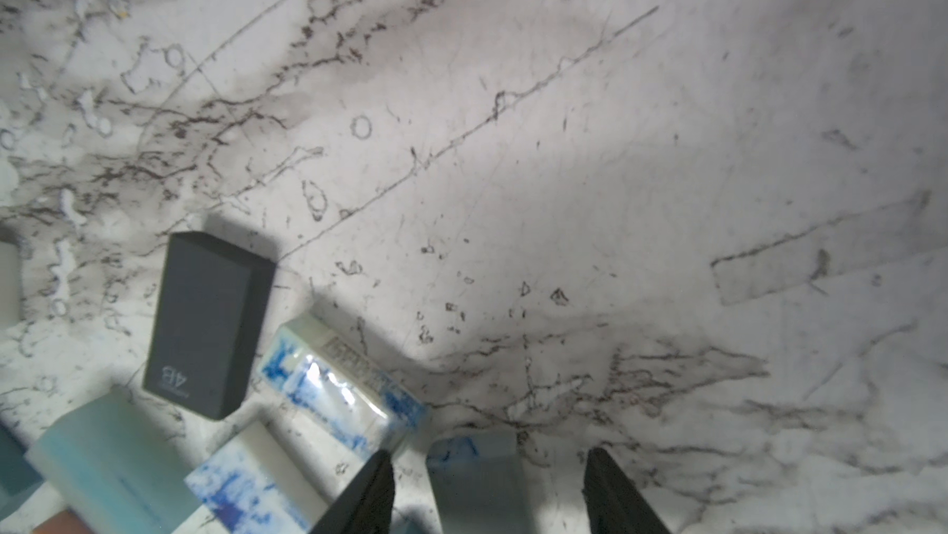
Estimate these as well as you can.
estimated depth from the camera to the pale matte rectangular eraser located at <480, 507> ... 3.8 inches
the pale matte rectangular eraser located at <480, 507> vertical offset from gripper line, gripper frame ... down: 0.4 inches
